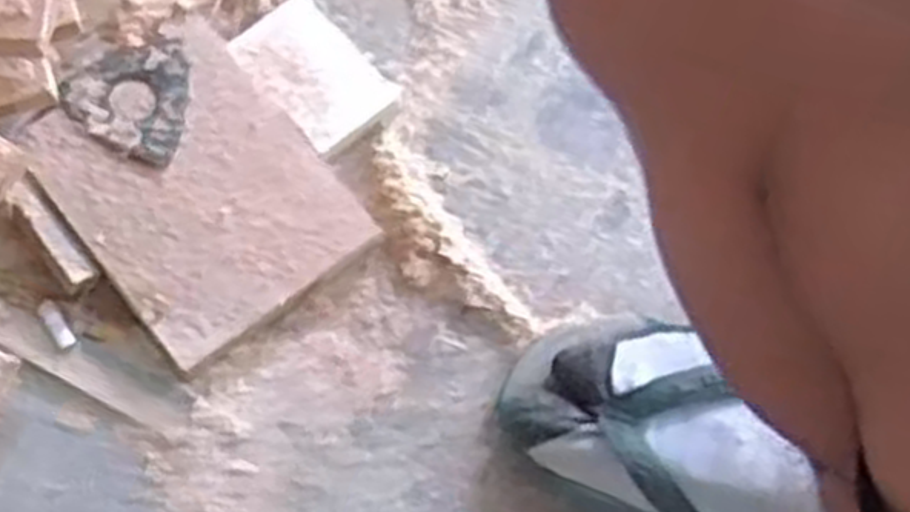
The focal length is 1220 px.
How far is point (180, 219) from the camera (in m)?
0.655
